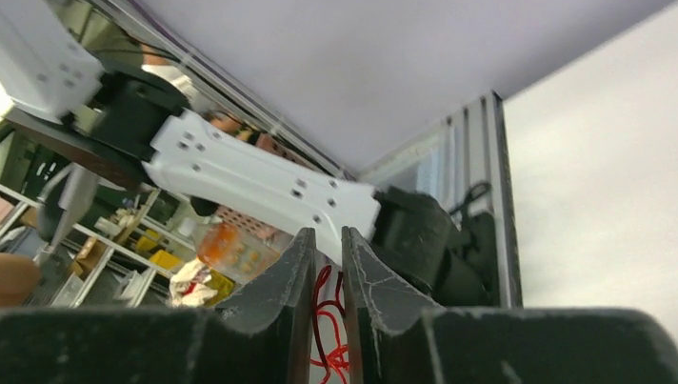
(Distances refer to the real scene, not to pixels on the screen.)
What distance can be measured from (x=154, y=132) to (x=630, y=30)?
49.9 centimetres

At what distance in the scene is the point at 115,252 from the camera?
3400 mm

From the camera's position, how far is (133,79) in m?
0.315

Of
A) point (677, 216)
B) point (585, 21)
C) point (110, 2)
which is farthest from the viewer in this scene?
point (110, 2)

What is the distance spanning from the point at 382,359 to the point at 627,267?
13.75 inches

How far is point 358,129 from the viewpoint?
27.15 inches

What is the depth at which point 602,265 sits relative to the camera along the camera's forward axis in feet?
1.101

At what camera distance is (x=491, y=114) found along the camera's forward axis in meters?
0.556

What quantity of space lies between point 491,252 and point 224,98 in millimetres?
465

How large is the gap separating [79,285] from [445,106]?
3.432 m

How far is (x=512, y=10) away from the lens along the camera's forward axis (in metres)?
0.499

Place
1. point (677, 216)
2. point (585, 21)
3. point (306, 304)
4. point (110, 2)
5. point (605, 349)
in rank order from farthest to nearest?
point (110, 2)
point (585, 21)
point (677, 216)
point (306, 304)
point (605, 349)

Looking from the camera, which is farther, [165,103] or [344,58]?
[344,58]

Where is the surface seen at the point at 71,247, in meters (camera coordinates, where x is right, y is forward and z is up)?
(-2.111, 3.193, -0.437)

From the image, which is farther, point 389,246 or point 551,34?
point 551,34

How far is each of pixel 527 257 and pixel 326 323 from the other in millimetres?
295

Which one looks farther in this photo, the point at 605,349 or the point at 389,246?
the point at 389,246

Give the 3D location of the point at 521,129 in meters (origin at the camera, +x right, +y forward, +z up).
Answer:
(0.220, 0.500, 0.076)

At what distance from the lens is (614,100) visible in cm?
41.6

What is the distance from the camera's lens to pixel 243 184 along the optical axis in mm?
324

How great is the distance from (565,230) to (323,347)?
1.088 feet

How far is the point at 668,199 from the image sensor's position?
32.4 centimetres

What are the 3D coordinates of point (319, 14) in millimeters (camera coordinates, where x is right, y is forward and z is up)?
(-26, 550, 238)
